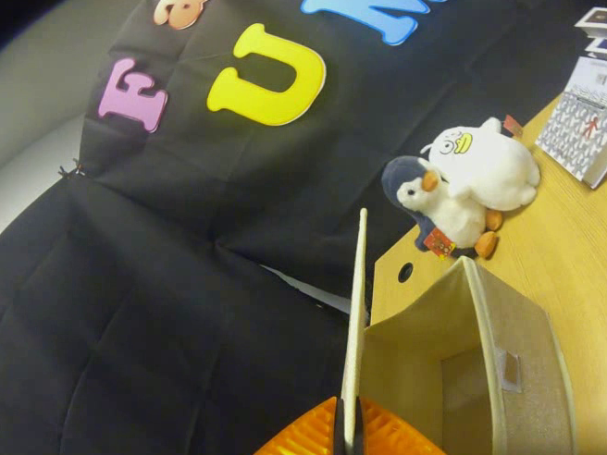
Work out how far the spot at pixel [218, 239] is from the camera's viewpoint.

110.0 cm

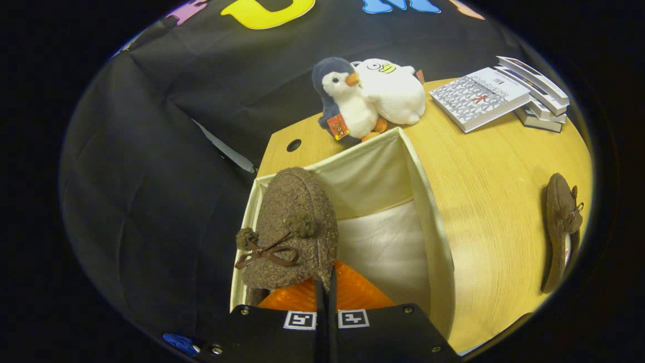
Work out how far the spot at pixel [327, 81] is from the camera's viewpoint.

30.1 cm

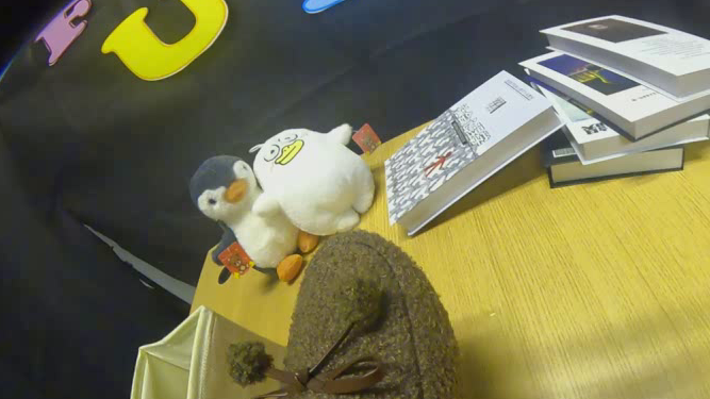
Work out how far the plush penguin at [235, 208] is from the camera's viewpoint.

51.2 cm

